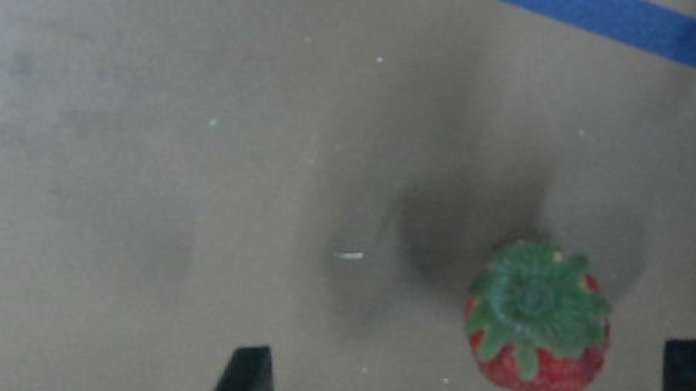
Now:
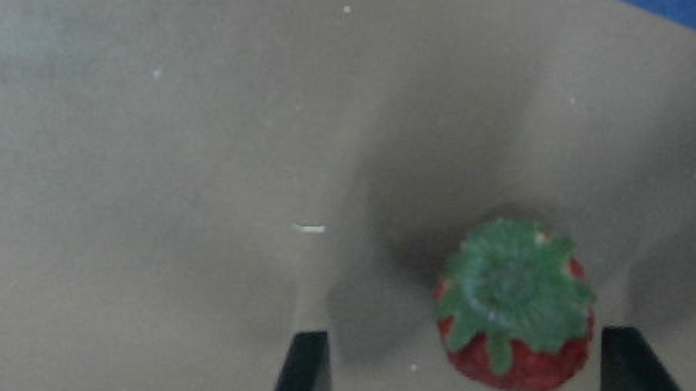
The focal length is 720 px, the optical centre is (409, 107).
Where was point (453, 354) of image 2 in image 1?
[484, 364]
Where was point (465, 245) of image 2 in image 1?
[491, 266]
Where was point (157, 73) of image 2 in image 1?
[213, 122]
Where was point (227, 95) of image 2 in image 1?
[275, 139]
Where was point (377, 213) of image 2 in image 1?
[410, 239]
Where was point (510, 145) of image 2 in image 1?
[528, 174]
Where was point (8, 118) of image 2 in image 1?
[83, 166]
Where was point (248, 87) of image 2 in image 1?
[294, 131]
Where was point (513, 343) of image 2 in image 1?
[539, 352]
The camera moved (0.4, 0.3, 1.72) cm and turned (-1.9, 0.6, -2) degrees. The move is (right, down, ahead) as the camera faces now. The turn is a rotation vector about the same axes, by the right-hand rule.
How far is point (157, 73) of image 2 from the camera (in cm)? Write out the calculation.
Same point in image 1: (213, 122)
Lens distortion: small
Without the rotation = (213, 122) rotated by (1.9, -0.6, 2) degrees = (205, 91)
Disparity in x = 205 - 157 = 48 px
Pixels from centre = 205 - 409 = -204 px
Depth = (focal length * move right - pixels from centre * move ahead) / disparity = (720 * 0.4 - (-204) * 1.72) / 48 = (288 - (-350.88)) / 48 = 638.88 / 48 = 13.3 cm
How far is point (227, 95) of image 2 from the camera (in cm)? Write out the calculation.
Same point in image 1: (275, 139)
Lens distortion: small
Without the rotation = (275, 139) rotated by (1.9, -0.6, 2) degrees = (267, 110)
Disparity in x = 267 - 227 = 40 px
Pixels from centre = 267 - 409 = -142 px
Depth = (focal length * move right - pixels from centre * move ahead) / disparity = (720 * 0.4 - (-142) * 1.72) / 40 = (288 - (-244.24)) / 40 = 532.24 / 40 = 13.3 cm
